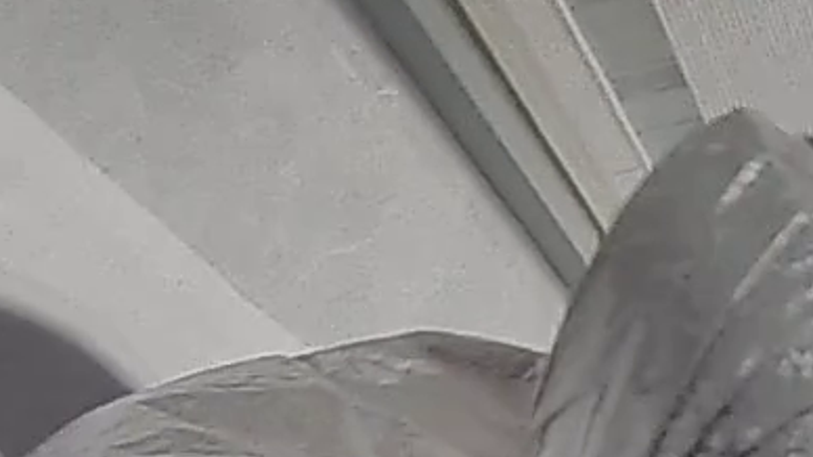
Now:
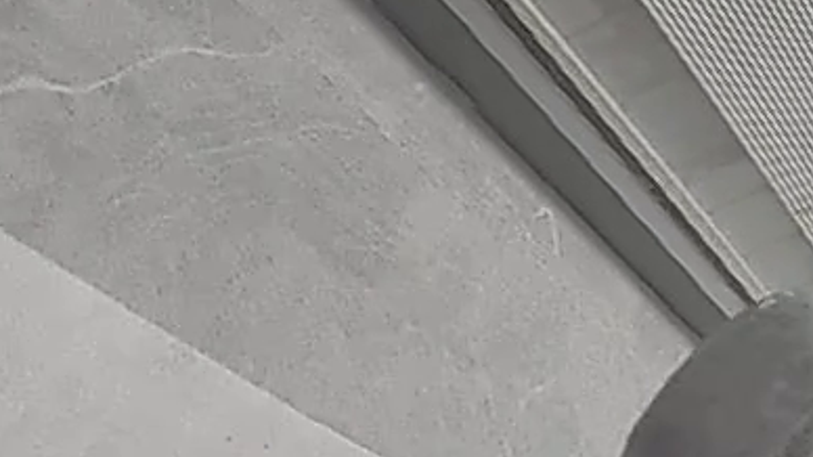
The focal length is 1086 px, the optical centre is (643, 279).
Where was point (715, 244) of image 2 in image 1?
[562, 155]
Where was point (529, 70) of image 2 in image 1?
out of view
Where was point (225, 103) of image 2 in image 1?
out of view
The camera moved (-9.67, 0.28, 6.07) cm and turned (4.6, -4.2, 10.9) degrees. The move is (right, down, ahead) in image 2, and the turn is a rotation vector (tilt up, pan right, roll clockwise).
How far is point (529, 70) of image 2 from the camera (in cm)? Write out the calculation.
In image 1: out of view, so can't triangulate
Depth ≈ 93.3 cm
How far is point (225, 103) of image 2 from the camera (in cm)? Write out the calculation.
In image 1: out of view, so can't triangulate
Depth ≈ 59.5 cm
